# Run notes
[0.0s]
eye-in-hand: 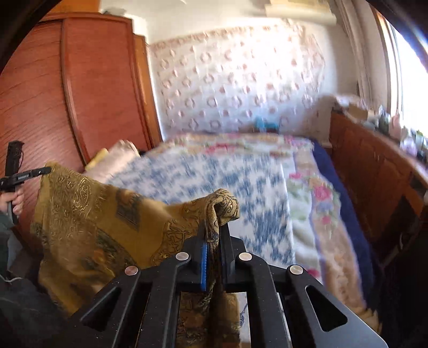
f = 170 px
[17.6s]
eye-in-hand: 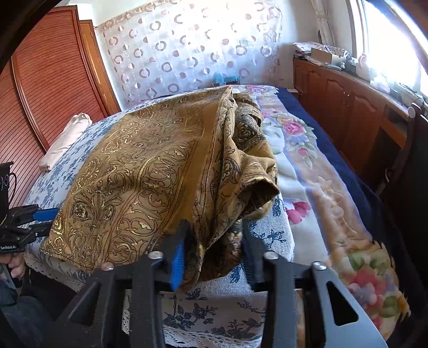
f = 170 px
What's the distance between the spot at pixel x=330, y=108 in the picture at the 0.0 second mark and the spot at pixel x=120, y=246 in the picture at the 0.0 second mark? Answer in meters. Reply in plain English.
Estimated: 2.18 meters.

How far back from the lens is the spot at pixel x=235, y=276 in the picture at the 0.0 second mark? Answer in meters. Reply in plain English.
Somewhere near 0.06 meters.

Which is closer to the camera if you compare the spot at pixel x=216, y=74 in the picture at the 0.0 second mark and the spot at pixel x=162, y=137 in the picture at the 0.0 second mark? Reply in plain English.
The spot at pixel x=216, y=74 in the picture at the 0.0 second mark.

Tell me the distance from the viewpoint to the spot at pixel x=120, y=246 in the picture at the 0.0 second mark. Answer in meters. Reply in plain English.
Estimated at 0.15 meters.

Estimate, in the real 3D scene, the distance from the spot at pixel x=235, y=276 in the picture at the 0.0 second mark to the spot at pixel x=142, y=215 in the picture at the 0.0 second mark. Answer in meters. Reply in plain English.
0.13 meters or so.

